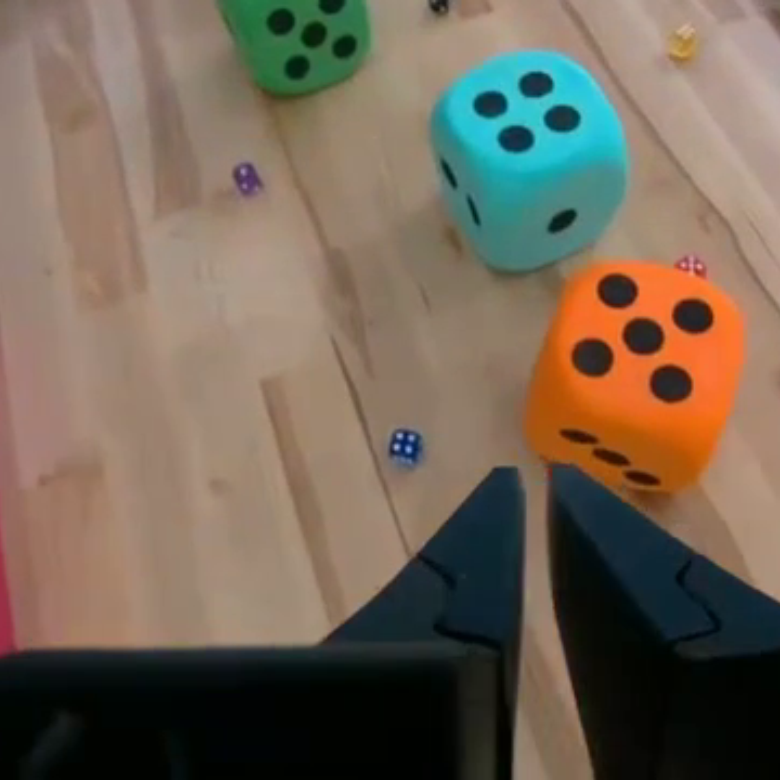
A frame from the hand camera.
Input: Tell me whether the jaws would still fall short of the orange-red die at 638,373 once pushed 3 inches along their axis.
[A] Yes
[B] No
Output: [A] Yes
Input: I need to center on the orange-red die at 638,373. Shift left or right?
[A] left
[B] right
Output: [B] right
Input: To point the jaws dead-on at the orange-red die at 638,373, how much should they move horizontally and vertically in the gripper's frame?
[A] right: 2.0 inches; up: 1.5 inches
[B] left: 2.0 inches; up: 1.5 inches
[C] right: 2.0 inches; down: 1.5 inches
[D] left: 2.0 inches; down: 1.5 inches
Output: [C] right: 2.0 inches; down: 1.5 inches
